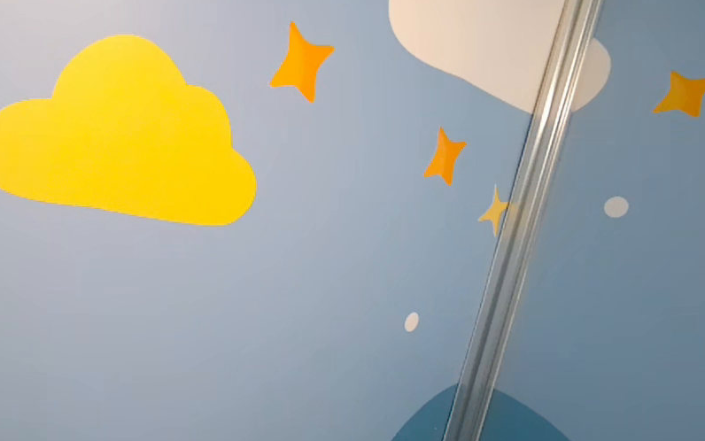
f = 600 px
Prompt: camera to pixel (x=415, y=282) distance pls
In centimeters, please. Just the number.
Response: 78.2

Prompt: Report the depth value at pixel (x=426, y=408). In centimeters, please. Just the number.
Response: 86.4

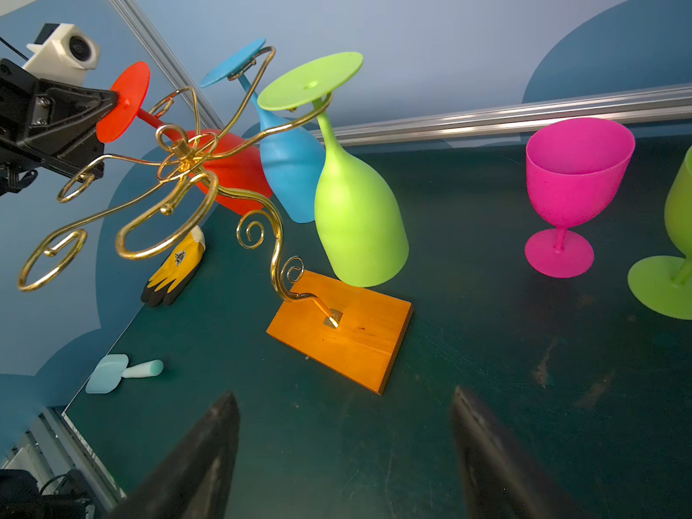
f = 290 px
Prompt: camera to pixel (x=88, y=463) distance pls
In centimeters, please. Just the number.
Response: 51.4

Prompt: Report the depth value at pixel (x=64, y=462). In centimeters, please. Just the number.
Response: 53.7

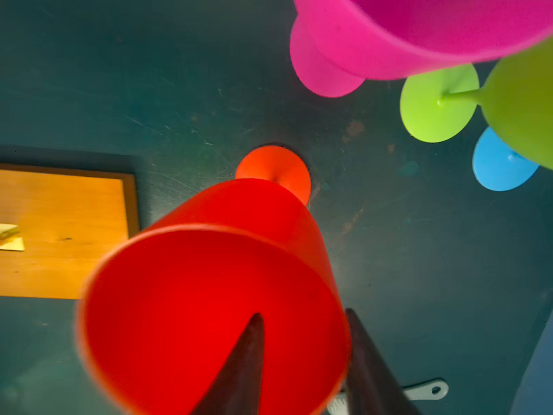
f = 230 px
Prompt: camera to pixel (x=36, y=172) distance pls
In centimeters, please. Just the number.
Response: 21.7

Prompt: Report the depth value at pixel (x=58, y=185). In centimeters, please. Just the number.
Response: 22.1

